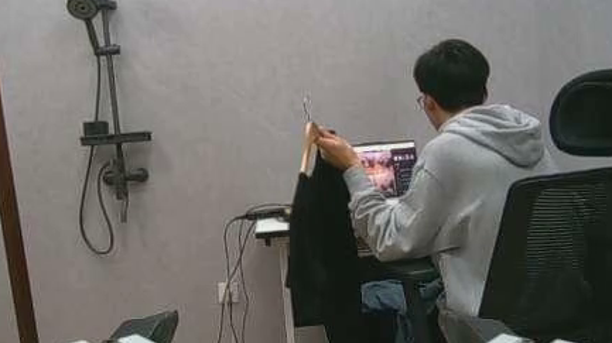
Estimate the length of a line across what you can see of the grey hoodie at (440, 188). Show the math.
True span ≈ 43.5 cm
Edge pixels: (403, 257), (487, 106)
Span in pixels = √((487 − 403)² + (257 − 106)²) = 173 px
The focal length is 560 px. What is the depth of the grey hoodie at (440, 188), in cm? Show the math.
Distance = focal length × true span ÷ span in pixels = 560 × 43.5 ÷ 173 = 140.8 cm
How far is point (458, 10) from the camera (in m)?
2.363
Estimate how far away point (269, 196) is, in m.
2.442
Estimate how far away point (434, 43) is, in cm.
233.5
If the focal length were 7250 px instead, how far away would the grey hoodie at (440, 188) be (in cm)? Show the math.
Distance = focal length × true span ÷ span in pixels = 7250 × 43.5 ÷ 173 = 1823.0 cm
